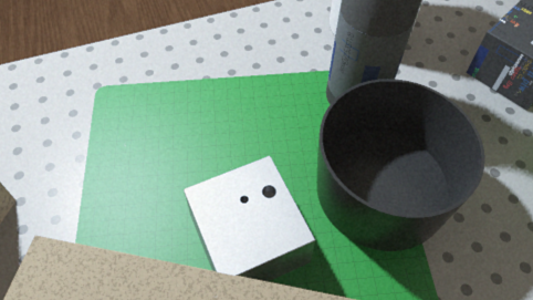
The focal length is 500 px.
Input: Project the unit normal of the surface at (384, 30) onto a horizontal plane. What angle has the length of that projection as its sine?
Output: 90 deg
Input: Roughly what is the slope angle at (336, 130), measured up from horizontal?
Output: 86 deg
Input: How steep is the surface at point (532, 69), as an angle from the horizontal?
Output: 90 deg
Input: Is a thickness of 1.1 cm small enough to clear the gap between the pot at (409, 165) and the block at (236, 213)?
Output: yes
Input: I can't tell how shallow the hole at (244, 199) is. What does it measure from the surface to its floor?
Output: 0.8 cm
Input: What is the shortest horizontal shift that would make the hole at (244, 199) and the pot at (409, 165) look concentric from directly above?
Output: 10.1 cm
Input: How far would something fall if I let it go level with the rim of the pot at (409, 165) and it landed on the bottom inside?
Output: 5.5 cm
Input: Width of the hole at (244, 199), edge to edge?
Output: 0.6 cm
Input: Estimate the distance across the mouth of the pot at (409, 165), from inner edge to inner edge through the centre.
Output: 9.7 cm
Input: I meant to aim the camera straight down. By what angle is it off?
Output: 31 deg
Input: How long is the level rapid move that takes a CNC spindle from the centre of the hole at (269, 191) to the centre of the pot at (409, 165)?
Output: 8.4 cm
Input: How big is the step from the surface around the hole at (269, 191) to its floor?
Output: 0.9 cm
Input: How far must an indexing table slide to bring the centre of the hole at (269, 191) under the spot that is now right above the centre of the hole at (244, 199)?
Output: 1.6 cm
